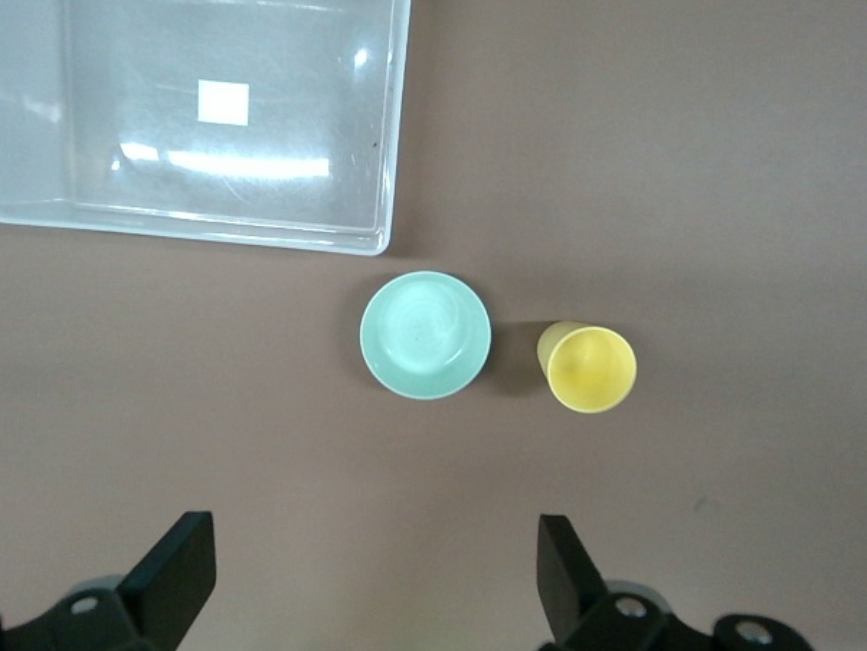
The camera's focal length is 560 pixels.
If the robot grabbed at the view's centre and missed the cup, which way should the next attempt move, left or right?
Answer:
Right
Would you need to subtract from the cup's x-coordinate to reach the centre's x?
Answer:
Yes
